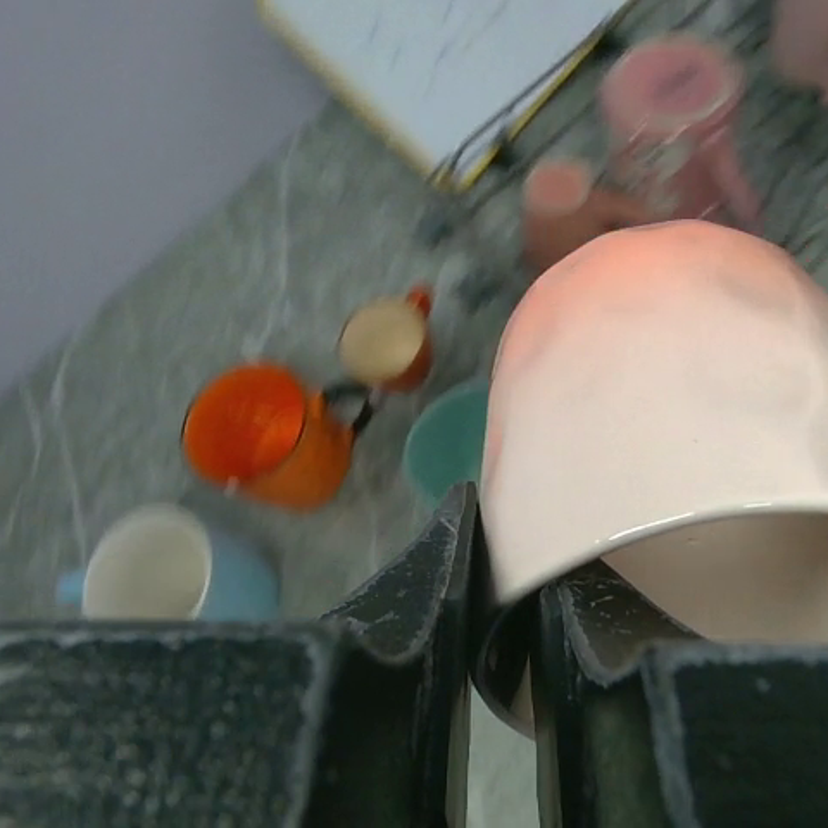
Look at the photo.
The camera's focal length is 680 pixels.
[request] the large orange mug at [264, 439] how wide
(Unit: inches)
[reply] 4.4 in
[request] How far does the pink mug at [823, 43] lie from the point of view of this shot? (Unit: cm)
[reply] 50.1 cm
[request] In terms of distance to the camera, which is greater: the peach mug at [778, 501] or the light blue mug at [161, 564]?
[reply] The light blue mug
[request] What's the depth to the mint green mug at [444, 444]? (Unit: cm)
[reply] 46.6 cm
